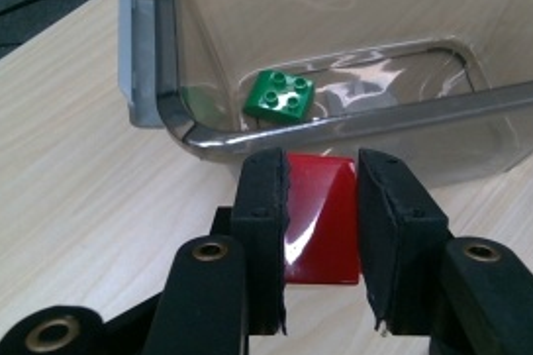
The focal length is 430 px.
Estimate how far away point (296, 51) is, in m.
0.340
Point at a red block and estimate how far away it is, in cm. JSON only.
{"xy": [320, 218], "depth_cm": 10.8}
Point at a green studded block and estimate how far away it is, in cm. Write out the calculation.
Pixel: (281, 95)
Opposite edges: (252, 88), (307, 107)
Span in pixels = √((307 − 252)² + (107 − 88)²) = 58 px
Physical span ≈ 4.5 cm
Distance = focal length × physical span / span in pixels = 430 × 4.5 / 58 = 33.4 cm
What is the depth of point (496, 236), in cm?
27.3
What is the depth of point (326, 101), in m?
0.326
